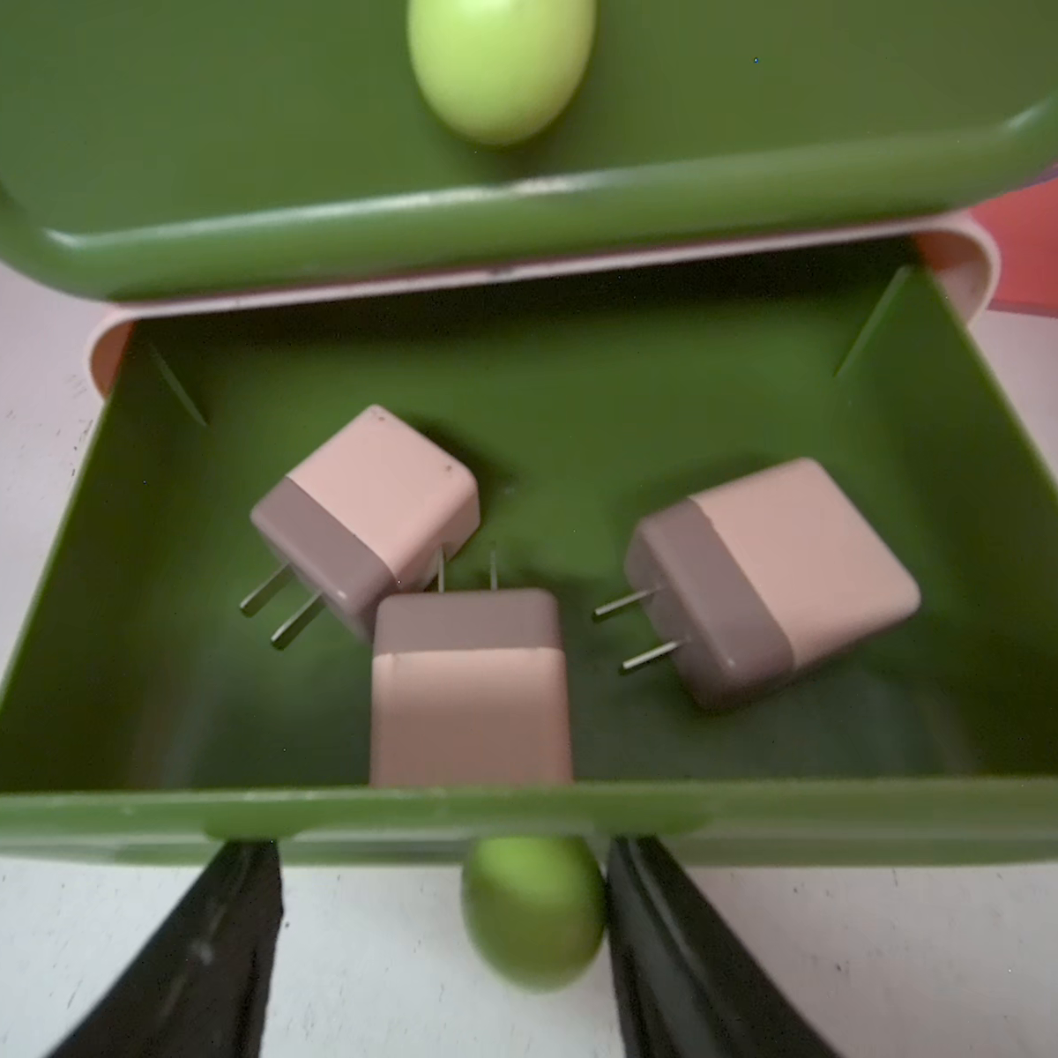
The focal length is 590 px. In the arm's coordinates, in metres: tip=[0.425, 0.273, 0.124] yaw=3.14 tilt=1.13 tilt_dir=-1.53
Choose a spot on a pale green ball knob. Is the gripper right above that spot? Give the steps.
Pale green ball knob: pixel (495, 53)
Spot straight below the gripper: (494, 944)
Error right in the picture: about 0.012 m
Error up in the picture: about 0.072 m
Picture right, in the arm's axes = (cos(yaw), sin(yaw)) = (cos(3.14), sin(3.14)) = (-1.000, 0.002)
Picture up, in the arm's axes = (-sin(yaw), cos(yaw)) = (-0.002, -1.000)
Move = error right * picture right + error up * picture up = 0.012 * (-1.000, 0.002) + 0.072 * (-0.002, -1.000) = (-0.012, -0.072) m
Target = tip + move = (0.425, 0.273) + (-0.012, -0.072) = (0.413, 0.201) m
Length of the move = sqrt((-0.012)^2 + (-0.072)^2) = 0.073 m
Lined up (within 0.02 m)? 0.073 >= 0.02, so no
